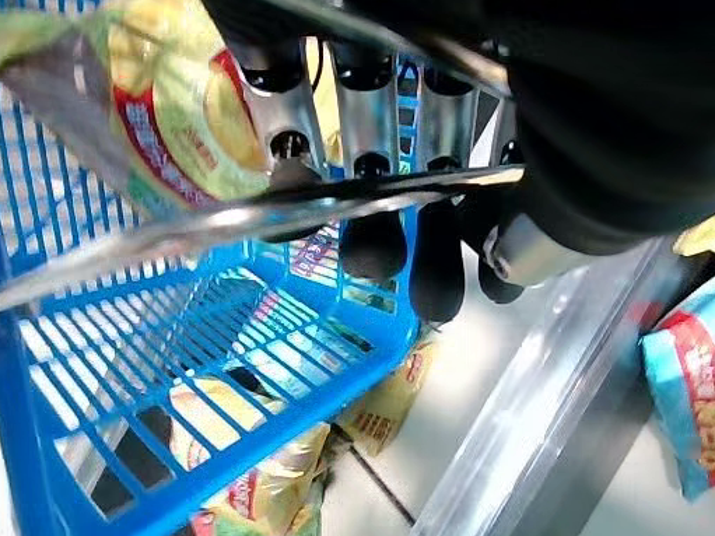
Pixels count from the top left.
<question>Camera distance of pixel column 561, row 255?
(A) 130 mm (B) 63 mm (C) 91 mm</question>
<answer>C</answer>
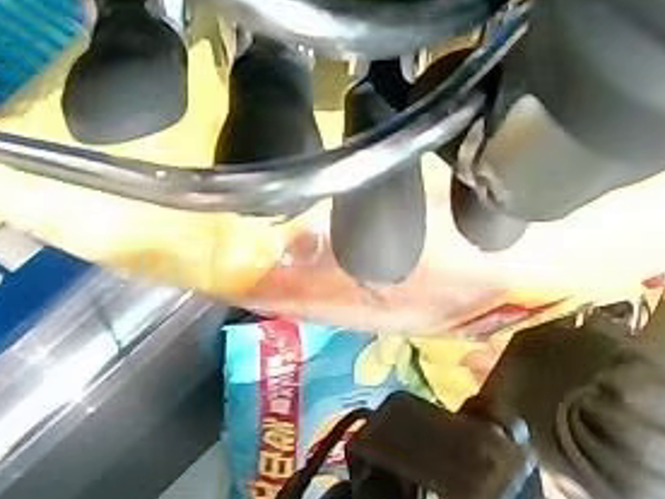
<question>Camera distance of pixel column 528, row 471?
(A) 103 mm (B) 214 mm (C) 49 mm</question>
<answer>B</answer>
